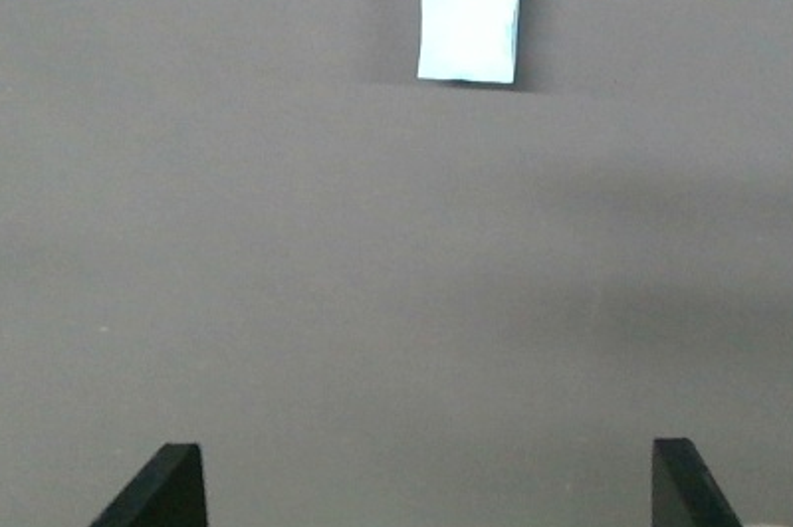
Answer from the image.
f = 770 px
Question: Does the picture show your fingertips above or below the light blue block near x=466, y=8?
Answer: below

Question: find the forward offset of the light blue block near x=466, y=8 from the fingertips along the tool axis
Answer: about 35.0 centimeters

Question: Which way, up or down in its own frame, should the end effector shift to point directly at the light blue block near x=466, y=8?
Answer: up

